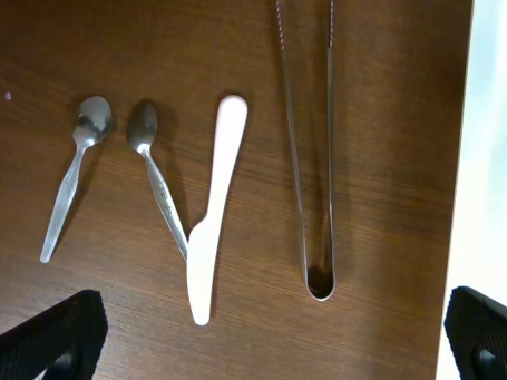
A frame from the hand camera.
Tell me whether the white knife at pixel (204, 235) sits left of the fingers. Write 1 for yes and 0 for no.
1
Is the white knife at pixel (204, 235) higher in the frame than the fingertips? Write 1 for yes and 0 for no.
1.
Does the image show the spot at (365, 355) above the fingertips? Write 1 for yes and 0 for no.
0.
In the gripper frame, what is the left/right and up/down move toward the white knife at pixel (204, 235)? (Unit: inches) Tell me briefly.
Move the gripper 2 inches left and 3 inches down.
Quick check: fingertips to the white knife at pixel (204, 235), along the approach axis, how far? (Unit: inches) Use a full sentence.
Along where the gripper points, the separation between its tips and the white knife at pixel (204, 235) is 6 inches.
